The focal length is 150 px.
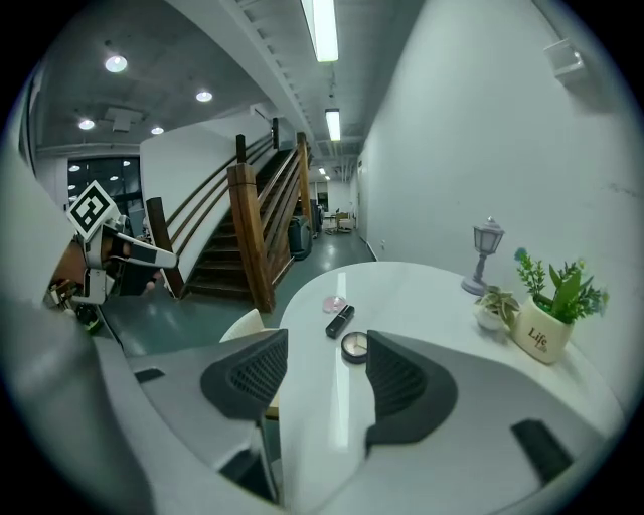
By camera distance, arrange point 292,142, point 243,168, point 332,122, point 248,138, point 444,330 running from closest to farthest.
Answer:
point 444,330
point 243,168
point 332,122
point 248,138
point 292,142

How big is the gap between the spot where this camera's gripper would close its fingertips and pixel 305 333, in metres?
0.172

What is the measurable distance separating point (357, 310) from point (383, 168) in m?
1.838

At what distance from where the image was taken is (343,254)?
2.756m

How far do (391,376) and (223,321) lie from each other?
5.445 ft

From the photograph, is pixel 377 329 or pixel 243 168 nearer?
pixel 377 329

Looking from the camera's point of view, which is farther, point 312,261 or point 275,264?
point 312,261

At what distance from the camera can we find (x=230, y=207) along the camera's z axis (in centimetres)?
259.4

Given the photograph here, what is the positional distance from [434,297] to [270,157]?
5038 millimetres

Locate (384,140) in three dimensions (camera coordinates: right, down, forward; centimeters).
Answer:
(65.9, -132.3, 140.5)

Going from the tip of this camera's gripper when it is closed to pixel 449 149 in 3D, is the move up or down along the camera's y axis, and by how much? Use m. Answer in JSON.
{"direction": "up", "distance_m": 0.552}

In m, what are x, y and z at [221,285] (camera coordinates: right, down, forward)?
(-1.255, 0.332, 1.610)

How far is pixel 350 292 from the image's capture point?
0.368 meters

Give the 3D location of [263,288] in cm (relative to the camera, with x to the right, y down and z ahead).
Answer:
(-55.1, 26.8, 126.2)

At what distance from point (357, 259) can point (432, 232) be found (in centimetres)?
176.4

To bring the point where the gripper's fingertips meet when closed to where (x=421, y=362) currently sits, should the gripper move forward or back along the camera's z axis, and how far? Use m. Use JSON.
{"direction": "back", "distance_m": 0.055}

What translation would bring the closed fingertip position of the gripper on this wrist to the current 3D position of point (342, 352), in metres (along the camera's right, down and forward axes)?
(0.031, 0.089, 0.099)

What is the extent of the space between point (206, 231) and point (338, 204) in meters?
3.660

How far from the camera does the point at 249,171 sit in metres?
0.972

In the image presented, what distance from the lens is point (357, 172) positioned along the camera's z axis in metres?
3.566

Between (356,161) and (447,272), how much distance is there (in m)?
4.449

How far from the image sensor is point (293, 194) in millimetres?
2417

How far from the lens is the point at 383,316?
280mm

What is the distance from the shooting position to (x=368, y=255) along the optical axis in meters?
2.614

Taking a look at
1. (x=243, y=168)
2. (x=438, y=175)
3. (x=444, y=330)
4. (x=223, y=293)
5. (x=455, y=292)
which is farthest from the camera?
(x=223, y=293)

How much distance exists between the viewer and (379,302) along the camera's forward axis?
12.70 inches
